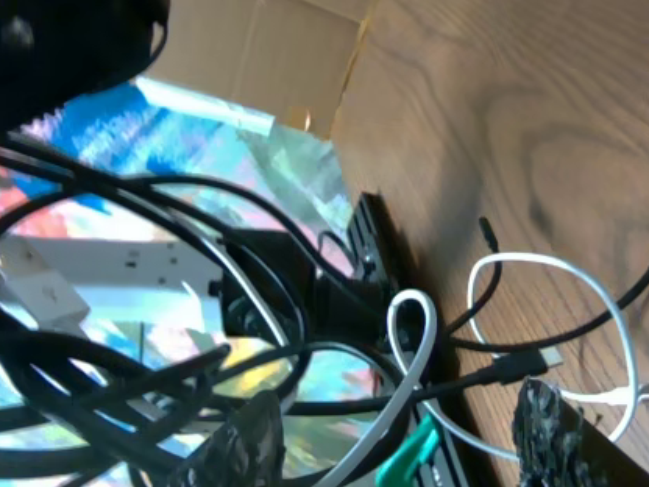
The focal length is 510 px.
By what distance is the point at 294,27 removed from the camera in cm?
86.8

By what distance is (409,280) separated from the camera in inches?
18.97

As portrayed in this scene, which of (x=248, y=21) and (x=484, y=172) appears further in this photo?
(x=248, y=21)

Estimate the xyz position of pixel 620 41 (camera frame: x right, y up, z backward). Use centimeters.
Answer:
(17.2, 11.8, -27.5)

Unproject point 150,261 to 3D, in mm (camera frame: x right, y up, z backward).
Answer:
(-128, -13, -395)

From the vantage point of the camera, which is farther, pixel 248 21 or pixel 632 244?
pixel 248 21

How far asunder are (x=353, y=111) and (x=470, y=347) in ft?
1.886

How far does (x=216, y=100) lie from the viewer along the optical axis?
928 millimetres

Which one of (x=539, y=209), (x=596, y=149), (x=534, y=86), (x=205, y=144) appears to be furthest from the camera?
(x=205, y=144)

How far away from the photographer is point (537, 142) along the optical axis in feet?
1.089

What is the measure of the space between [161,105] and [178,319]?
63.6 cm

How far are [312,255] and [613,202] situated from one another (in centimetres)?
24.8

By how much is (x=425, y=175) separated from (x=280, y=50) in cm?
49.7

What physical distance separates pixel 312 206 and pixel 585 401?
0.844m

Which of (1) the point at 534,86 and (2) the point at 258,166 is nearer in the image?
(1) the point at 534,86

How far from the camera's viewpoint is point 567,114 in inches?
12.14

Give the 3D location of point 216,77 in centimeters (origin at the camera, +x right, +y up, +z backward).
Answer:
(-18.4, 28.8, -90.7)

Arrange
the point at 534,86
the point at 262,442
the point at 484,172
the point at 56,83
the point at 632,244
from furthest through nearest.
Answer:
the point at 484,172 → the point at 534,86 → the point at 632,244 → the point at 56,83 → the point at 262,442

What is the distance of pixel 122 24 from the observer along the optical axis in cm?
16.0

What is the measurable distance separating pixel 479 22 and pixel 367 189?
267mm

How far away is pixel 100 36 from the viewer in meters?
0.158

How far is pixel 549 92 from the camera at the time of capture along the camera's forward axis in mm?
330

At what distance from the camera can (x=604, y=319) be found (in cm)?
24.2
